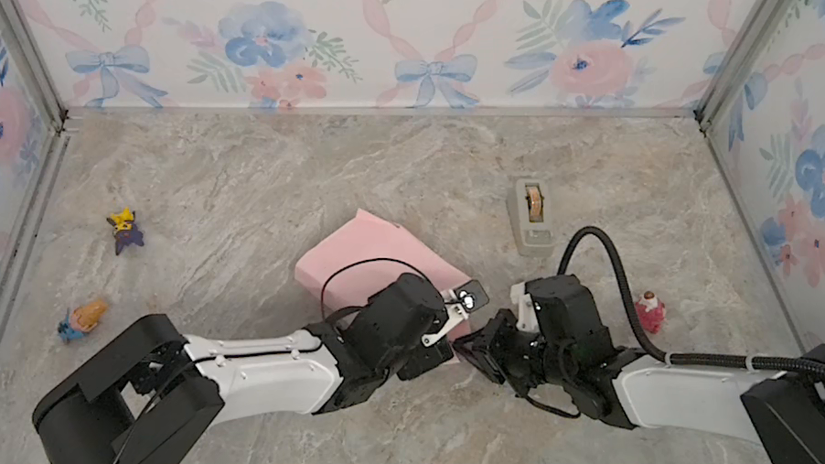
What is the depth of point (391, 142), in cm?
121.2
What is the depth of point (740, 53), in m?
1.16
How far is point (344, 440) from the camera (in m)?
0.87
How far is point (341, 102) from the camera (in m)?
1.26
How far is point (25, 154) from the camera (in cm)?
119.9
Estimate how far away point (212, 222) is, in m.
1.09
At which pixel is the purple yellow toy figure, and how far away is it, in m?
(125, 232), 1.044 m
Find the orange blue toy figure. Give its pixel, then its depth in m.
(82, 319), 0.945 m
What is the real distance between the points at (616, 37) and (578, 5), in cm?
10.3
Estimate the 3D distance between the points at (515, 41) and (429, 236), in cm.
37.8
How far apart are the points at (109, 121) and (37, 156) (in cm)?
14.2
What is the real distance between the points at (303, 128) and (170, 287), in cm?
37.9
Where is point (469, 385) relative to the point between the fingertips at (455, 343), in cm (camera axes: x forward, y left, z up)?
-1.1, -1.7, -5.4
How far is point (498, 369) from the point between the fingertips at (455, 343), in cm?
10.1
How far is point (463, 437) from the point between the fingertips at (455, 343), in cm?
12.0
